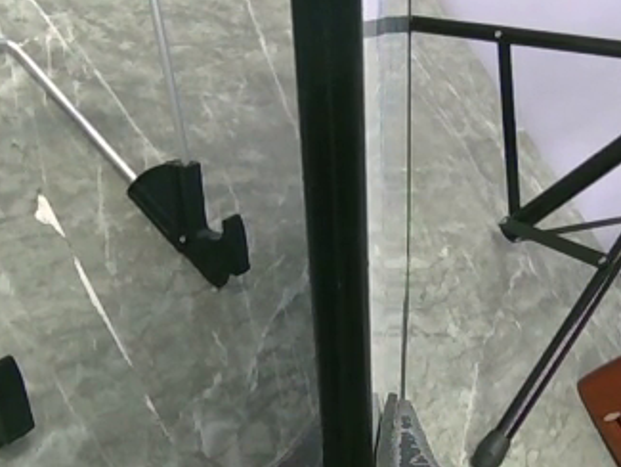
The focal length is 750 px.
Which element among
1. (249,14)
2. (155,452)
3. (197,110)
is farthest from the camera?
(249,14)

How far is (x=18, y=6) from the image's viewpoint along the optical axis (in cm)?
45.5

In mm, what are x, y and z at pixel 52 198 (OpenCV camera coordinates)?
(-125, -16, 387)

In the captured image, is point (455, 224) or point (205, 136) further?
point (455, 224)

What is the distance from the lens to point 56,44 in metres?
0.455

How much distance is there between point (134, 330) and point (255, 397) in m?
0.069

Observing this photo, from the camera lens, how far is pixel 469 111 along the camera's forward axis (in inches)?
30.18

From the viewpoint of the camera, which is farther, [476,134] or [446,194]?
[476,134]

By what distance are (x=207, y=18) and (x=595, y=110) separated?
472 mm

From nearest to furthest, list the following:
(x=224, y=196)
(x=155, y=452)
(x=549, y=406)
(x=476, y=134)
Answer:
(x=155, y=452) → (x=224, y=196) → (x=549, y=406) → (x=476, y=134)

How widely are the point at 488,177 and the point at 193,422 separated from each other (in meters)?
0.444

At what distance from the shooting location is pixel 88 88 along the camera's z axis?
0.449 metres

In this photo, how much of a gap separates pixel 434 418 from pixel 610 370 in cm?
19.5

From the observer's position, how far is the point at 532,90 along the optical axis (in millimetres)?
878

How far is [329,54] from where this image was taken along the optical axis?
71 mm

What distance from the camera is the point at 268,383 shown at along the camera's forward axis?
0.394 metres

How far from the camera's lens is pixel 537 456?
0.496 m

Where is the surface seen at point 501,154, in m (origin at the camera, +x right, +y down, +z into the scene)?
(0.195, -0.080, 0.759)

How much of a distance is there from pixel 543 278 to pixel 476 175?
11.5 centimetres

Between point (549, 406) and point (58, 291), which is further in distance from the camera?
point (549, 406)

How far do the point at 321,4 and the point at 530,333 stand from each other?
0.556 metres

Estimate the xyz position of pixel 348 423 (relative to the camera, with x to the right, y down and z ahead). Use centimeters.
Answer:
(0.4, 2.2, 8.6)

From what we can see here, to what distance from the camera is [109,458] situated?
0.318 metres
